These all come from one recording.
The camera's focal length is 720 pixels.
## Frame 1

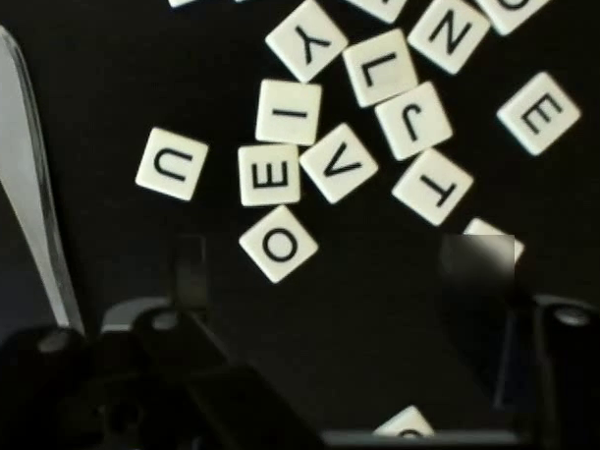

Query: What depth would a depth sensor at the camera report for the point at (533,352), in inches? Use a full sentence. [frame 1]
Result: Looking through the camera, the point at (533,352) is about 4.8 in away.
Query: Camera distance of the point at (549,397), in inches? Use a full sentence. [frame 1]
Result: The camera is separated from the point at (549,397) by 4.0 in.
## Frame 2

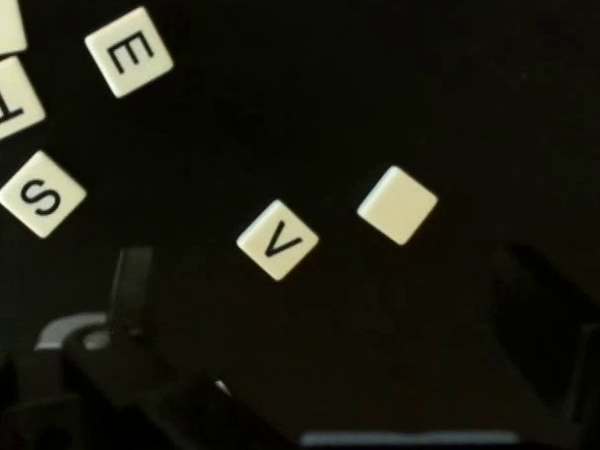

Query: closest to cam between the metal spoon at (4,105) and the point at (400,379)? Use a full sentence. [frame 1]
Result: Of the metal spoon at (4,105) and the point at (400,379), the lower depth value goes to the metal spoon at (4,105).
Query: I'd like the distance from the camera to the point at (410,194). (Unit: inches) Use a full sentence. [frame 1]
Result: The distance between the lens and the point at (410,194) is 9.4 in.
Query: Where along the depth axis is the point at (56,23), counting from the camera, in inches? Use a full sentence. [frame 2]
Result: The z-distance from the camera to the point at (56,23) is 7.4 in.
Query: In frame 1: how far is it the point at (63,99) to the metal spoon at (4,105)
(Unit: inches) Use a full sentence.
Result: distance from the point at (63,99) to the metal spoon at (4,105) is roughly 0.7 in
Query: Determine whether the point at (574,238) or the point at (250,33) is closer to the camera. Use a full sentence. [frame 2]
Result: Between the point at (574,238) and the point at (250,33), the one more in the foreground is the point at (250,33).
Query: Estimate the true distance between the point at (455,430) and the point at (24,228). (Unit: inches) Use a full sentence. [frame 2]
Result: The direct distance between the point at (455,430) and the point at (24,228) works out to 6.5 in.
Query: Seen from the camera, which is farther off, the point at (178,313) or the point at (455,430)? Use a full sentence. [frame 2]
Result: Between the point at (178,313) and the point at (455,430), the object deeper in the scene is the point at (455,430).
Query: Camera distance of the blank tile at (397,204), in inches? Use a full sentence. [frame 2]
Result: Along the camera's viewing axis, the blank tile at (397,204) is 9.2 in out.
